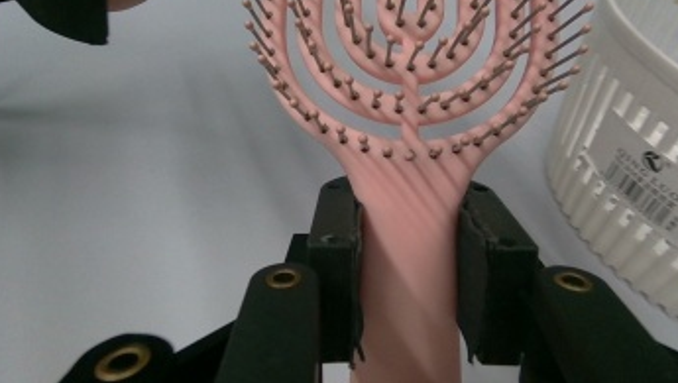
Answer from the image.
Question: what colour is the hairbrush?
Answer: The hairbrush is pink.

Question: Report the depth value at point 91,303. Answer in centimetres. Answer in JSON.
Answer: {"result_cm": 20.8}

Question: Report the depth value at the basket @ 671,150. Answer in centimetres. Answer in JSON.
Answer: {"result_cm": 13.2}

Question: Under 4.3 centimetres from the camera, point 498,136? Answer in JSON.
Answer: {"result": false}

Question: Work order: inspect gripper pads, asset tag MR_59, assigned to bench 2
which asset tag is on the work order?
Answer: MR_59

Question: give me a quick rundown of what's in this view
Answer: A gripper is holding a hairbrush by its handle, with the bristled head pointing away from the camera. A slotted plastic basket with a barcode label is partly in view on the right. Part of another dark object is visible at the top left, over a plain surface.

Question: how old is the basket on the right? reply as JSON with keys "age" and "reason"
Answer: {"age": null, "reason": "can't tell the basket's age from a photo"}

